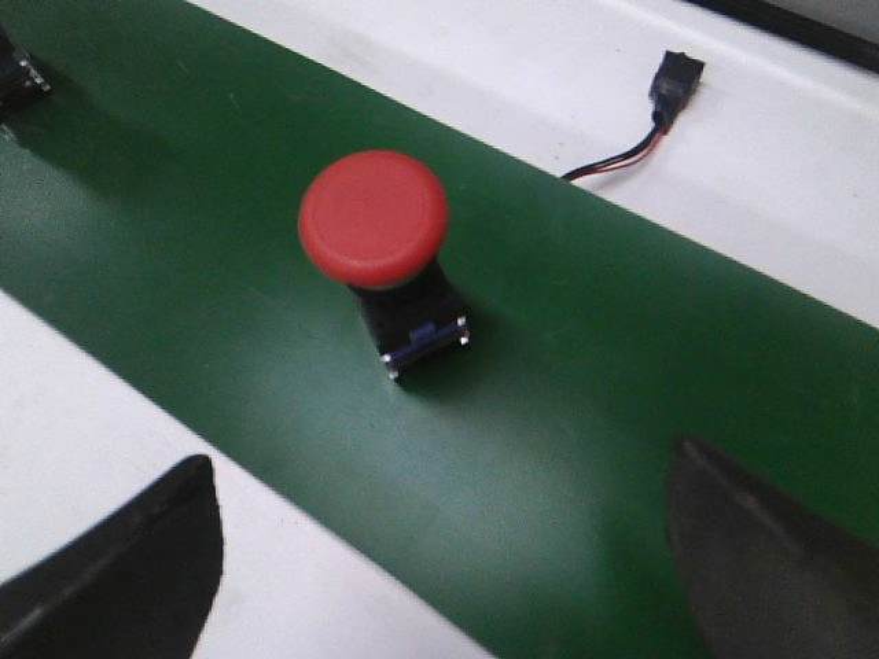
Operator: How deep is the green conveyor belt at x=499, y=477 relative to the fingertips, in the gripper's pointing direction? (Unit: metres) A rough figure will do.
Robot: 0.08 metres.
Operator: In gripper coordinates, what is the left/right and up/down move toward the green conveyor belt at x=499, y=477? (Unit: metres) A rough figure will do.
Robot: Right 0.02 metres, then down 0.05 metres.
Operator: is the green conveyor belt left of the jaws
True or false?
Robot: False.
